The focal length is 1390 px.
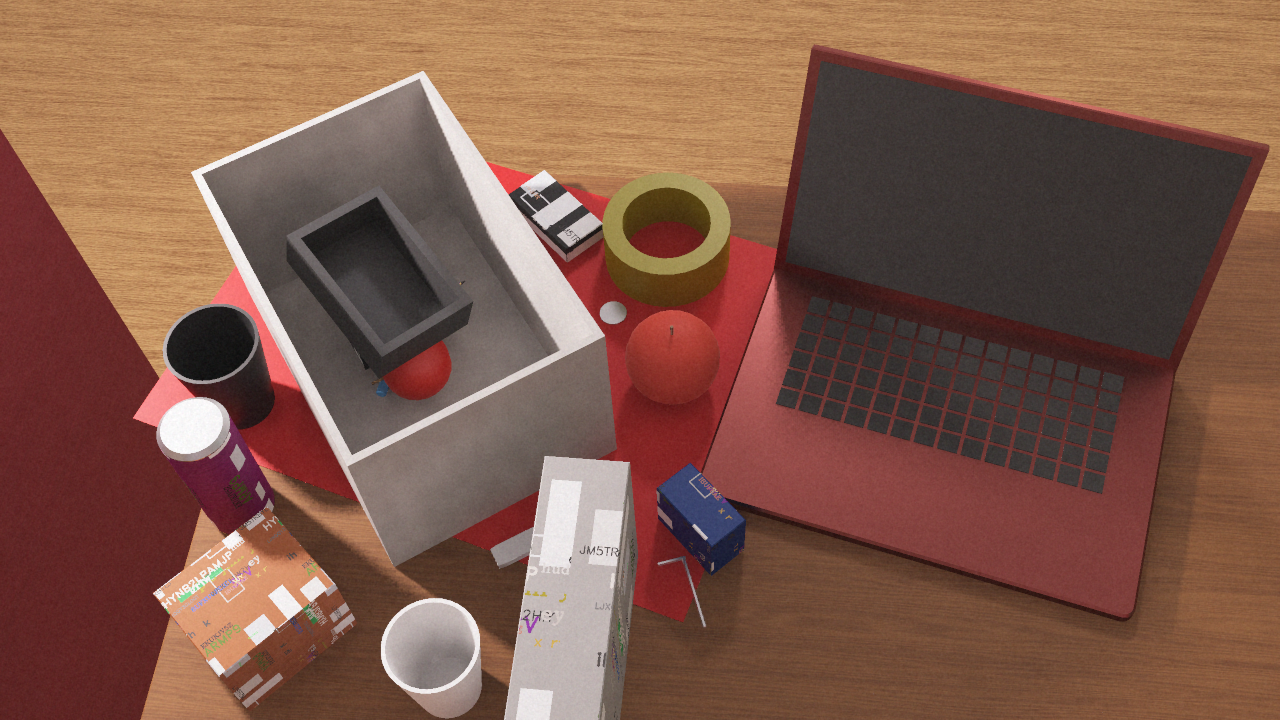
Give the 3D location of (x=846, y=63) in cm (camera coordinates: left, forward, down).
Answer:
(-15.9, 106.9, -22.9)

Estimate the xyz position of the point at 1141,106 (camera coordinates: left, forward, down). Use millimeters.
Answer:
(-842, 2330, -426)

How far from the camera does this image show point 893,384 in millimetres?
1136

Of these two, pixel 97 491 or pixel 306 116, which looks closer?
pixel 97 491

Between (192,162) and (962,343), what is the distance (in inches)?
62.84

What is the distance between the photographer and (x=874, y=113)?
42.75 inches

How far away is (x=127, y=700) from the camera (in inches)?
66.14

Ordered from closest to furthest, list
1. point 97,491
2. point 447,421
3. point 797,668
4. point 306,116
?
point 447,421 < point 797,668 < point 97,491 < point 306,116

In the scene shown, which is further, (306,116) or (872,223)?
(306,116)

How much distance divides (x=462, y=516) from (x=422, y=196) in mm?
313

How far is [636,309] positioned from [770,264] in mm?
126

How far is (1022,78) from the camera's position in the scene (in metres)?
2.37

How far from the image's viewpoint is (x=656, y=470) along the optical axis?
3.663 ft

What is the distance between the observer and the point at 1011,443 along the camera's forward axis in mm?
1105

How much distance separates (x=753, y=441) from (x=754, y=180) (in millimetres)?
1220

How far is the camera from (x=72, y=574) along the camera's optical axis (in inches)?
59.89

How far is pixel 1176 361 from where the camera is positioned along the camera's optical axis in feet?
3.71

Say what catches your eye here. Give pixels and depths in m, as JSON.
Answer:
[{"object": "can", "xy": [214, 462], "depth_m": 1.001}, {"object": "tray", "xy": [378, 280], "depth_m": 1.126}]
